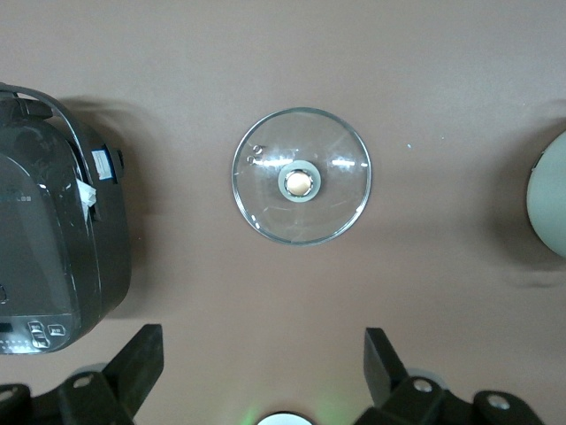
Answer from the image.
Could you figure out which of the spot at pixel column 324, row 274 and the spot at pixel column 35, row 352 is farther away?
The spot at pixel column 324, row 274 is more distant.
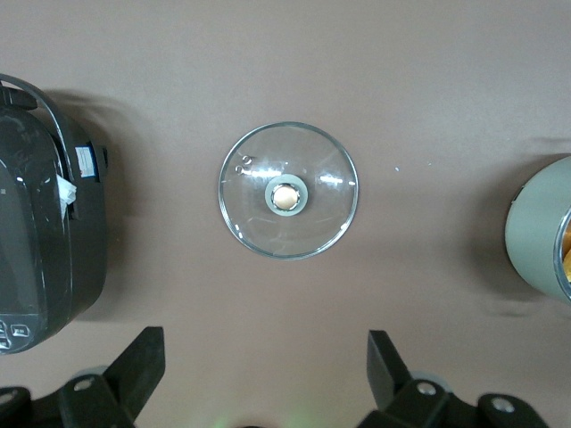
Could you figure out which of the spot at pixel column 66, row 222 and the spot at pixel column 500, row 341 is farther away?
The spot at pixel column 500, row 341 is more distant.
